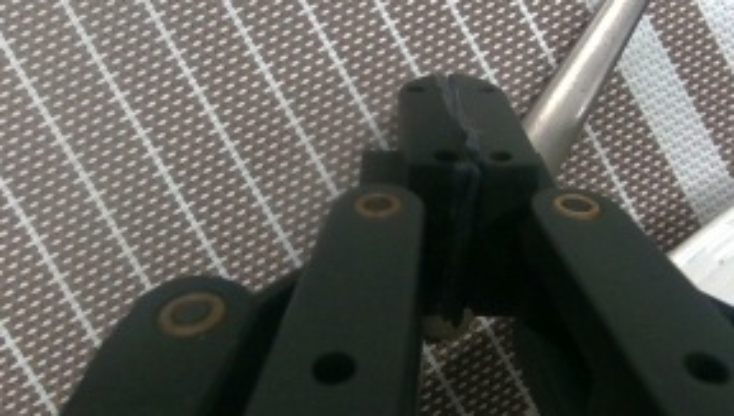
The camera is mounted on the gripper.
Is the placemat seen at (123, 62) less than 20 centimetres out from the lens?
Yes

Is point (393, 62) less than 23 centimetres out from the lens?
Yes

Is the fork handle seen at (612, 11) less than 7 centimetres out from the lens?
No

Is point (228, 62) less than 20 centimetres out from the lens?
Yes

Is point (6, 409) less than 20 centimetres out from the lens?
Yes

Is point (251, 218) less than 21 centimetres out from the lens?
Yes

